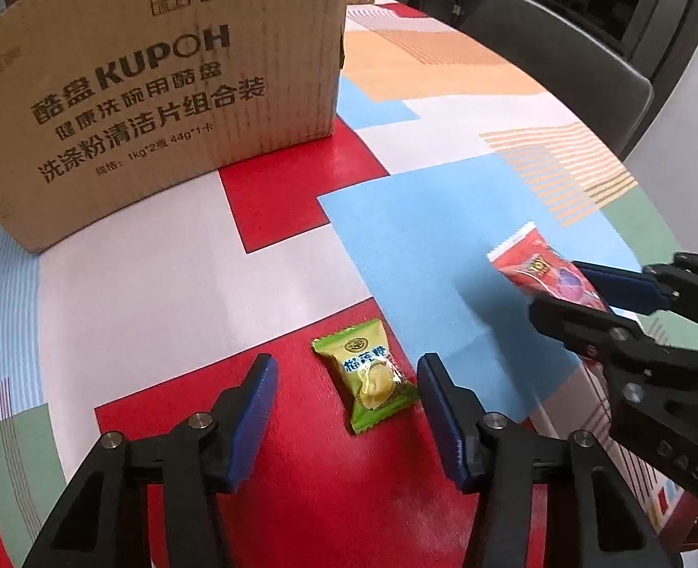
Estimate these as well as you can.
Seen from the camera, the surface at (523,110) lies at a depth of 26.2 centimeters.
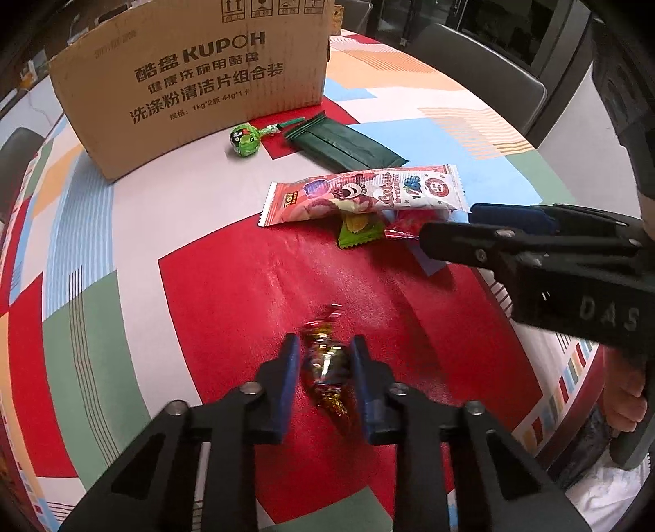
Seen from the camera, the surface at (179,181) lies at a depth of 16.6 centimeters.
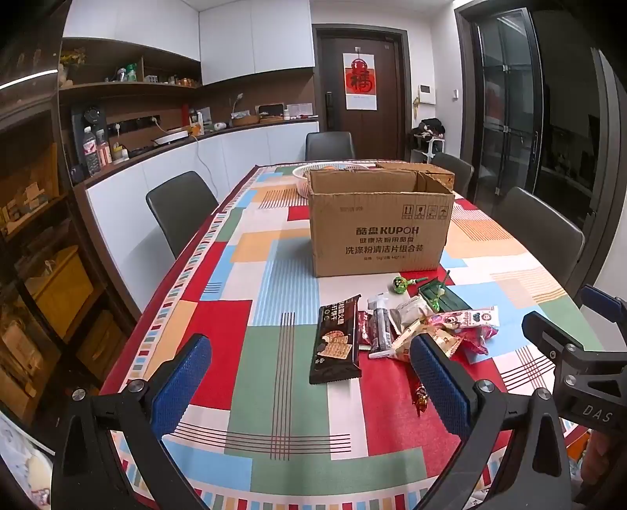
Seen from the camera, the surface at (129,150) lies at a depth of 117.5 centimeters.
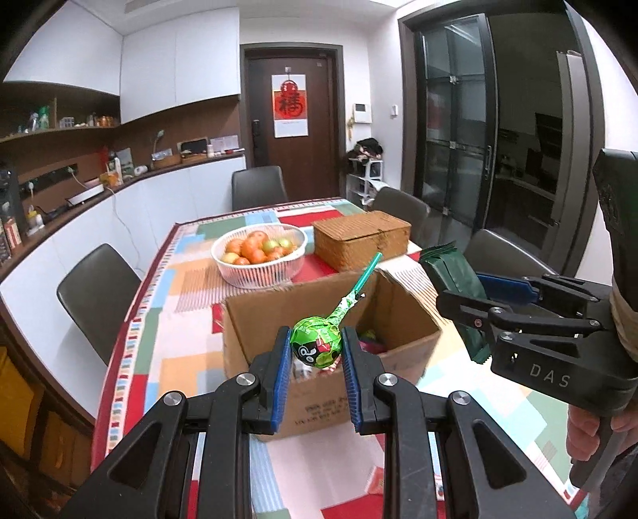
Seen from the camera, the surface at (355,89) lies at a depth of 189.2 centimeters.
